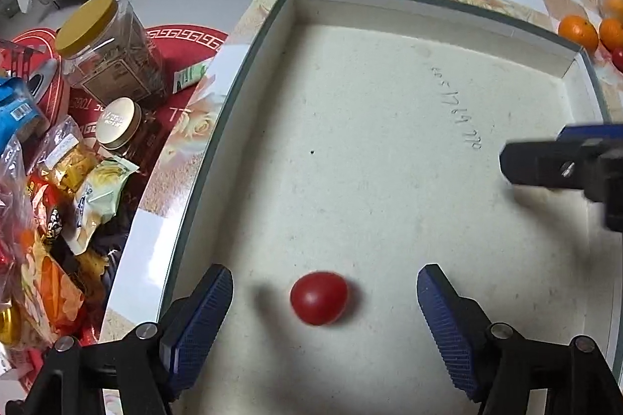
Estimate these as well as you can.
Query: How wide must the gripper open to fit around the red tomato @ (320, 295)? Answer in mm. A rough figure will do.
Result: 23 millimeters
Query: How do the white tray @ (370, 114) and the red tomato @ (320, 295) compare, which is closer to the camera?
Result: the red tomato
